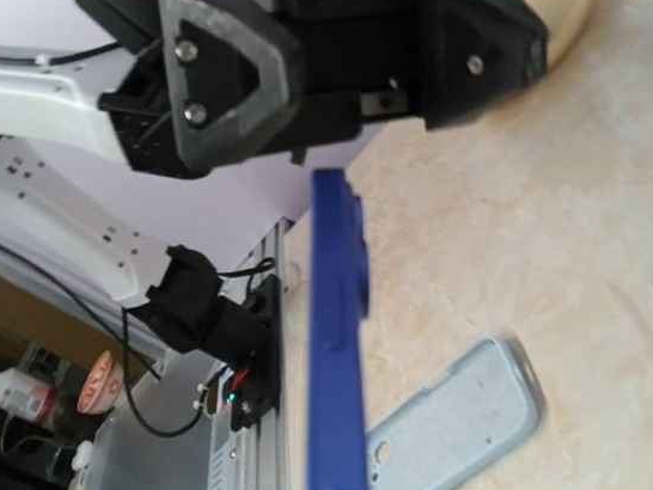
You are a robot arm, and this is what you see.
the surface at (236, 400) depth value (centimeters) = 61
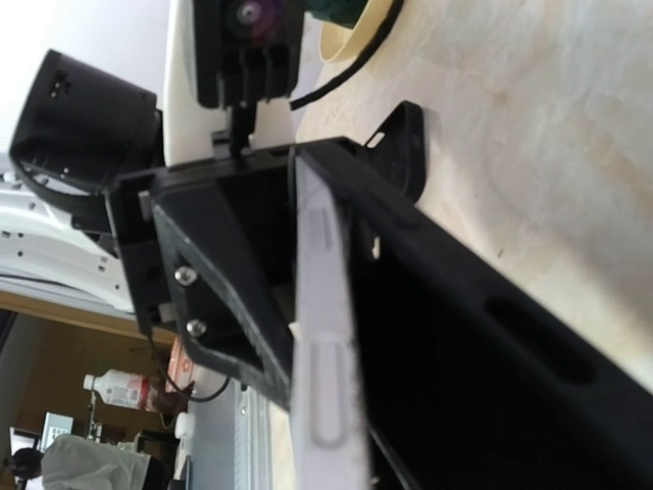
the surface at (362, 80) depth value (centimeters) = 46
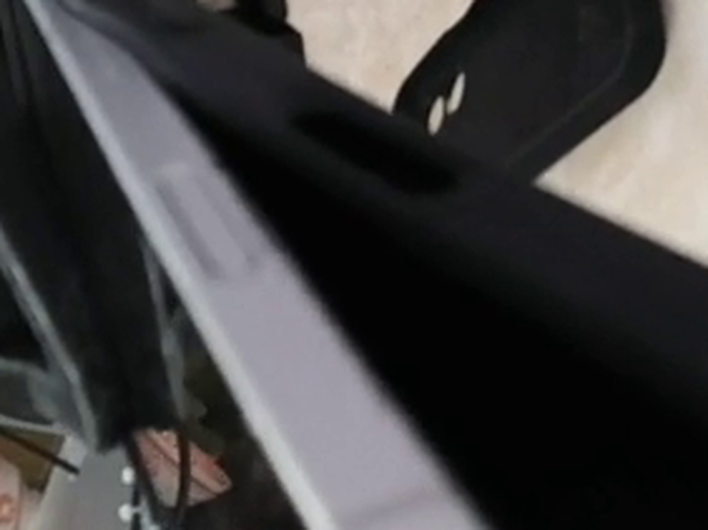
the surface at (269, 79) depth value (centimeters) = 11
